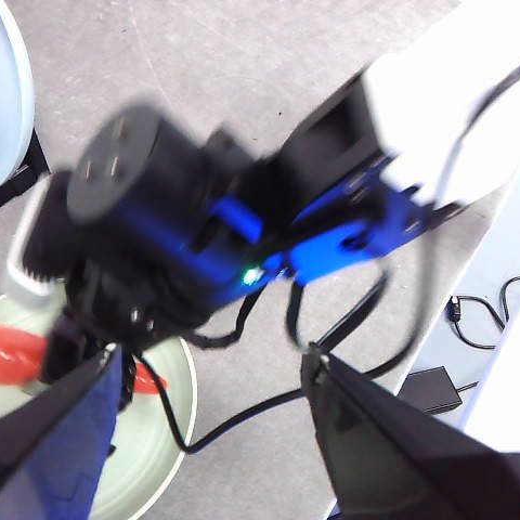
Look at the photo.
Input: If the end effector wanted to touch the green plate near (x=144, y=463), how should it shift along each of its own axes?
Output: Left by 49 mm; down by 187 mm; forward by 164 mm
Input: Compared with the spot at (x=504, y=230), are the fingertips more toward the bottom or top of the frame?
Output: Bottom
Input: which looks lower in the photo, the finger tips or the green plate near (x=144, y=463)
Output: The green plate near (x=144, y=463)
